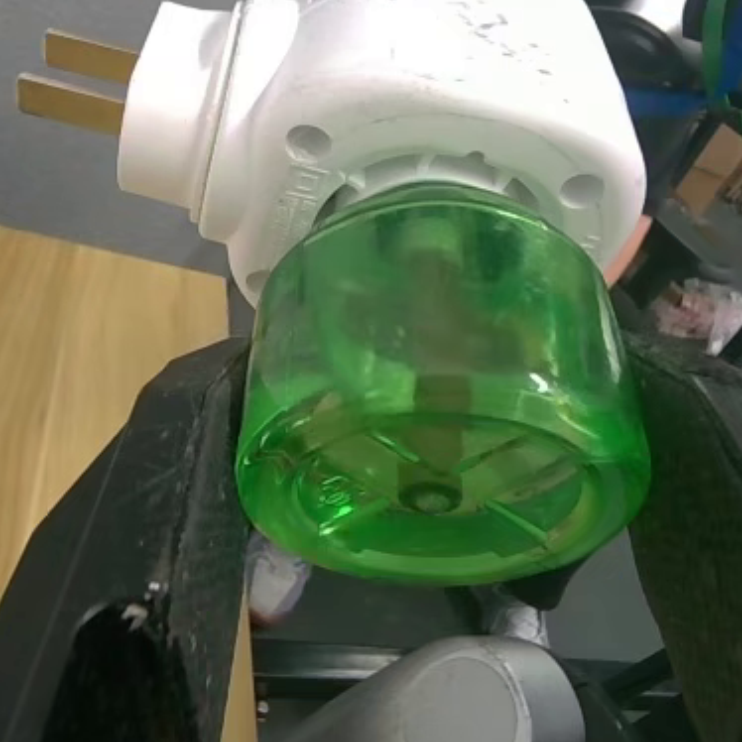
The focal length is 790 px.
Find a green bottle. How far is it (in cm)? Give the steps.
Pixel: (441, 427)
Edge pixels: (429, 582), (477, 192)
Apparent size = √((477 - 429)² + (582 - 192)²) = 393 px
True size ≈ 4.3 cm
Depth = focal length × true size / apparent size = 790 × 4.3 / 393 = 8.6 cm
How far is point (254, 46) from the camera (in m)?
0.102
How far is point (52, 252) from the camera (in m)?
0.530
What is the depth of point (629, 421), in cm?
7.6
